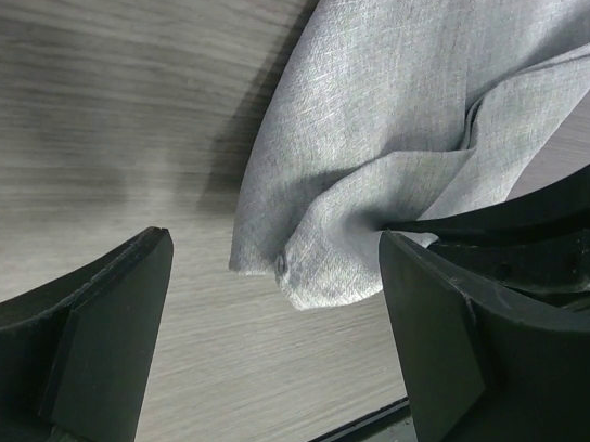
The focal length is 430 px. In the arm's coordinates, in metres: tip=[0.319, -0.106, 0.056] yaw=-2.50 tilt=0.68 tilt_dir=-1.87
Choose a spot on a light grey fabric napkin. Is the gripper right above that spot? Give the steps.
Light grey fabric napkin: at (454, 40)
Going straight down, the gripper lands at: (218, 188)
Error right in the image ≈ 0.132 m
Error up in the image ≈ 0.050 m
Image right, in the arm's axes = (cos(yaw), sin(yaw)) = (cos(-2.50), sin(-2.50)) = (-0.801, -0.598)
Image up, in the arm's axes = (-sin(yaw), cos(yaw)) = (0.598, -0.801)
Move = error right × image right + error up × image up = 0.132 × (-0.801, -0.598) + 0.050 × (0.598, -0.801) = (-0.076, -0.119) m
Target = tip + move = (0.319, -0.106) + (-0.076, -0.119) = (0.243, -0.225) m
Distance to move = √((-0.076)² + (-0.119)²) = 0.141 m
Lined up (within 0.02 m)? 0.141 ≥ 0.02, so no
